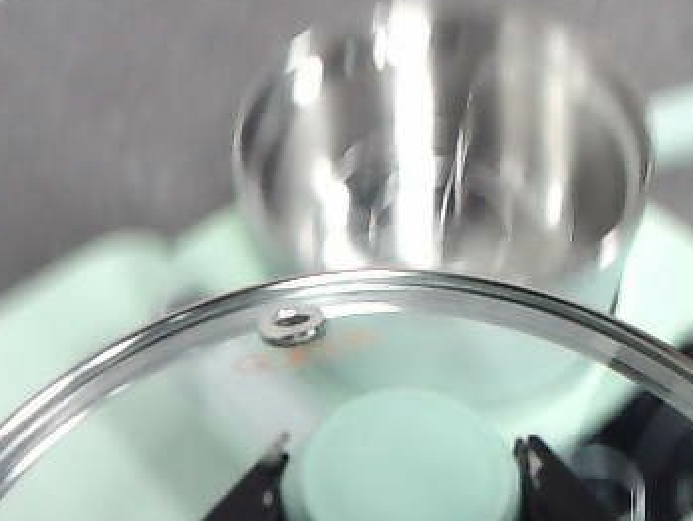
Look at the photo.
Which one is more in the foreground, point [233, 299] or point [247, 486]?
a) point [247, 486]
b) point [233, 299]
a) point [247, 486]
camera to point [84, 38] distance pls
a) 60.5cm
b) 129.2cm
a) 60.5cm
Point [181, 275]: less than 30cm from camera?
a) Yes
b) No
b) No
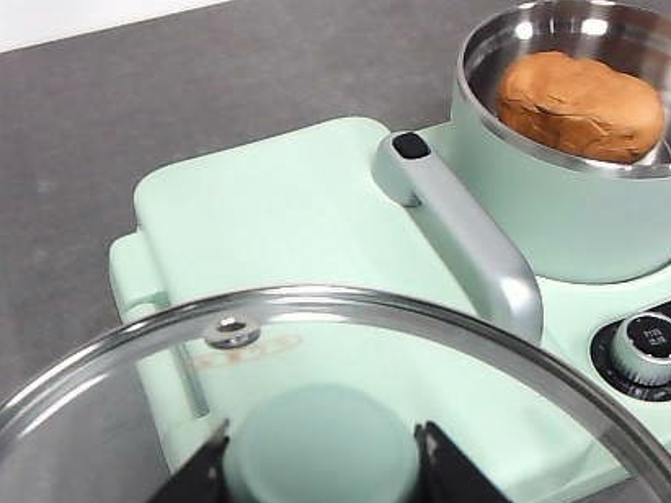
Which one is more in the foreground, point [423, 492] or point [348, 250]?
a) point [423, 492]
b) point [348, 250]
a) point [423, 492]
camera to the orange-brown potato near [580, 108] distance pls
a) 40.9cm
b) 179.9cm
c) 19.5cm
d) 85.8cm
a) 40.9cm
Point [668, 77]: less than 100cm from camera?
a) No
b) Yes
b) Yes
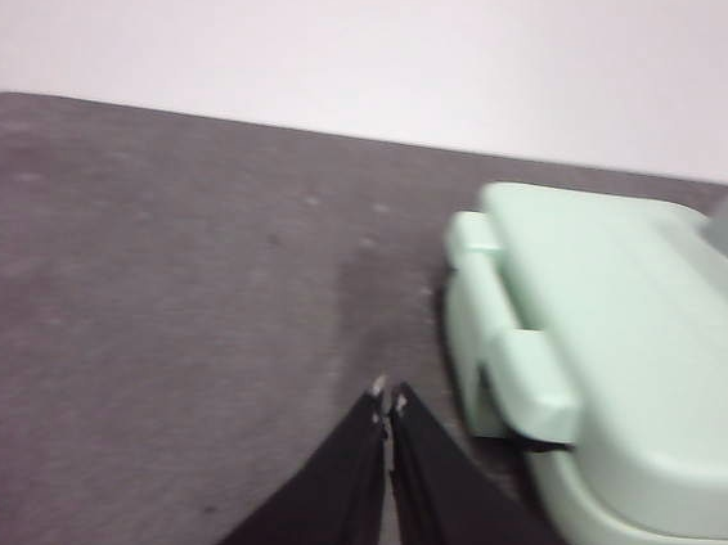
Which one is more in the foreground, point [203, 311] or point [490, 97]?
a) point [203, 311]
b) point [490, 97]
a) point [203, 311]
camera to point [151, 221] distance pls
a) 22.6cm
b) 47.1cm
b) 47.1cm
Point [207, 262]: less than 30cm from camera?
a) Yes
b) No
b) No
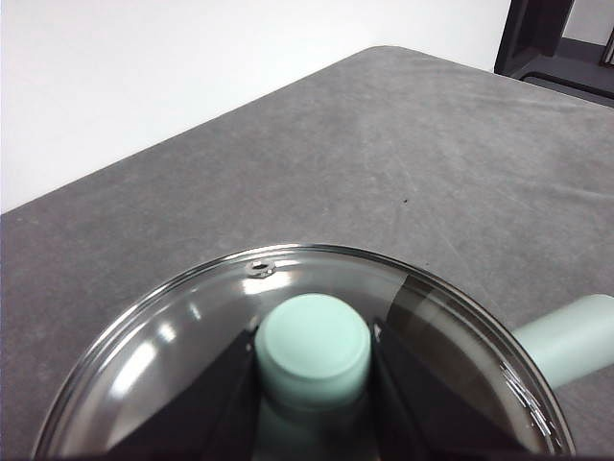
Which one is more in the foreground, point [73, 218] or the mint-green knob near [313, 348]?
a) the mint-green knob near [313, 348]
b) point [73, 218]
a) the mint-green knob near [313, 348]
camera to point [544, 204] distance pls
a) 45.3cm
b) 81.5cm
a) 45.3cm
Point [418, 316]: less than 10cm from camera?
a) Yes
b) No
b) No
